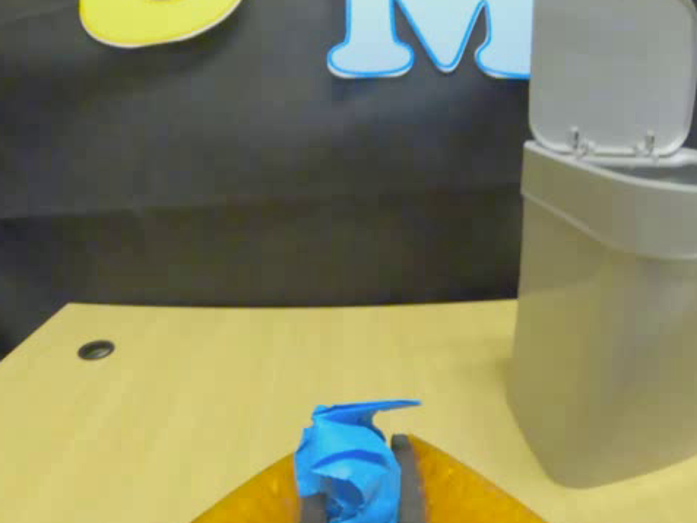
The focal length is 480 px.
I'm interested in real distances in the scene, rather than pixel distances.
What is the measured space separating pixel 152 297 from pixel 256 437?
40.0 cm

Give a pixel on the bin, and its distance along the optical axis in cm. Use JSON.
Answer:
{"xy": [649, 317], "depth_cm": 25.0}

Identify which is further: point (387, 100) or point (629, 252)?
point (387, 100)

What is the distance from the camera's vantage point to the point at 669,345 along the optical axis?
256 mm

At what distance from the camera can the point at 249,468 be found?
1.229ft

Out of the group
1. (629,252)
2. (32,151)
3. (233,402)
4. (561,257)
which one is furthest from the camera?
(32,151)

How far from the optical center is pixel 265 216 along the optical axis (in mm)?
673

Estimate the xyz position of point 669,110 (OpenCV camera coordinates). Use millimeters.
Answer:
(338, -177, 382)

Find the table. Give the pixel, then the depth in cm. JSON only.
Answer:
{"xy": [123, 418], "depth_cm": 43.1}

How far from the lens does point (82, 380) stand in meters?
0.489

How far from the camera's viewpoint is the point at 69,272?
69.2 cm

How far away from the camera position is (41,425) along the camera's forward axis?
1.309ft

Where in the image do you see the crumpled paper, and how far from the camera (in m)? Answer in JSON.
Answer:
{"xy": [344, 474], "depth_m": 0.103}

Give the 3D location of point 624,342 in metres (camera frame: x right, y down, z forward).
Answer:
(0.179, 0.061, 0.262)

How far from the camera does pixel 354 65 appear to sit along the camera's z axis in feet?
1.947

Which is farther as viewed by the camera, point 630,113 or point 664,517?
point 630,113

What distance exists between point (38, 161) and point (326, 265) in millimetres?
507

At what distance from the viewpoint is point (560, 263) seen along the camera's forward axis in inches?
12.97

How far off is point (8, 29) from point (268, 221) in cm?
59.3

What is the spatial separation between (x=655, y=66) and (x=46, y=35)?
2.726 feet
